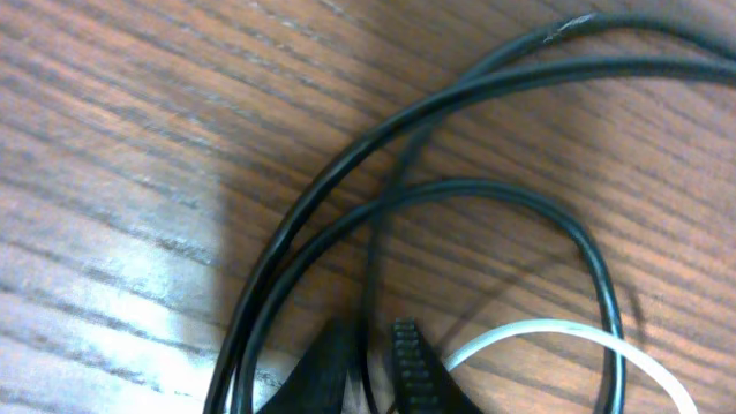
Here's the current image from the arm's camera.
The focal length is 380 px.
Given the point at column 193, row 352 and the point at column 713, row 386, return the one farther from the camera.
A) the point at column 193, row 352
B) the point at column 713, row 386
B
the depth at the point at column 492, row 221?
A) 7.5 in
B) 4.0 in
B
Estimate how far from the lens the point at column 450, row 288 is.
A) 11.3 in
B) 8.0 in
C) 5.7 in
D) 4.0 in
D
